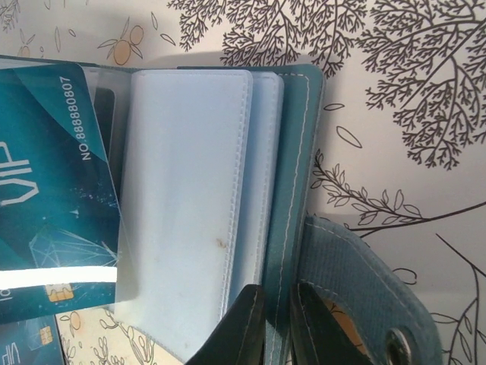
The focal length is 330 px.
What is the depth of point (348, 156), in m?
0.090
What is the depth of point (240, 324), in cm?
6.8
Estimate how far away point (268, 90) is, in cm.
9.0
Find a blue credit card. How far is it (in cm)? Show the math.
Location: (31, 166)
Endpoints: (23, 67), (45, 315)
Apparent size = sqrt((45 - 23)^2 + (315 - 67)^2) = 249 px
Physical size: about 8.6 cm
Distance = focal length * physical size / apparent size = 330 * 8.6 / 249 = 11.4 cm
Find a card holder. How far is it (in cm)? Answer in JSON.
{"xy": [187, 127], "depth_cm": 10.2}
